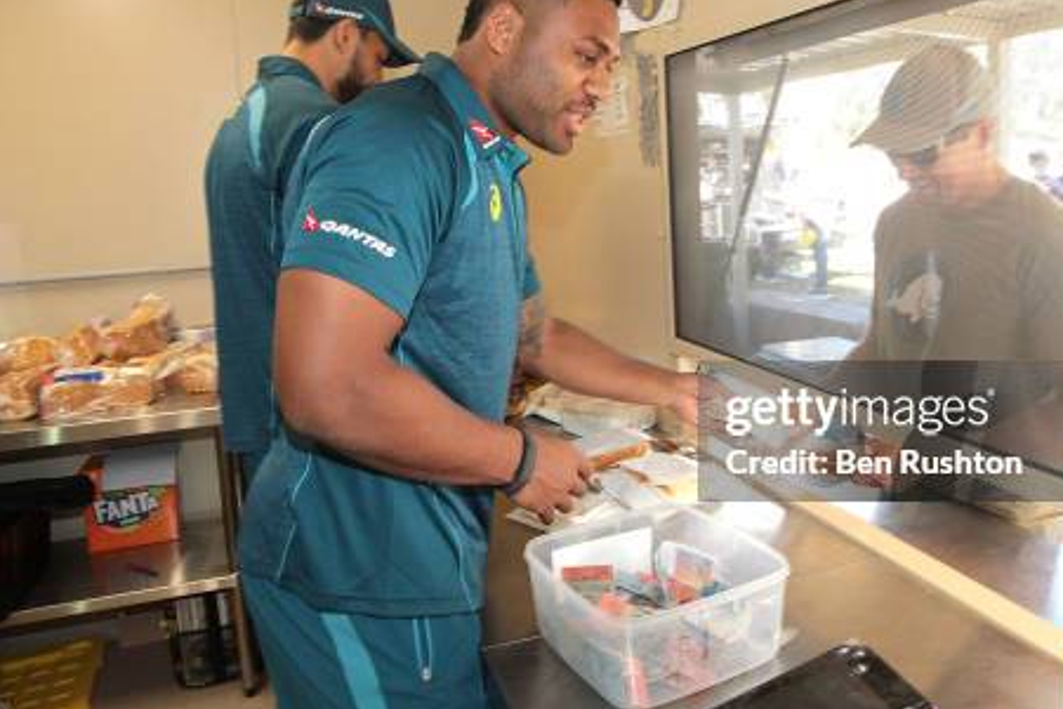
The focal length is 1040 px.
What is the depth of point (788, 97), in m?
1.52
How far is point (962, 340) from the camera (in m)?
1.29
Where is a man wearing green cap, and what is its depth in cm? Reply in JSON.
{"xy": [262, 170], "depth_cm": 203.5}
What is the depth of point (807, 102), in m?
1.48
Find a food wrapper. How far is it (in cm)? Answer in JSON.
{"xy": [95, 392], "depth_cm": 267.1}
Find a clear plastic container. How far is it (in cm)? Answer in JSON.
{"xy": [672, 632], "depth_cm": 123.8}
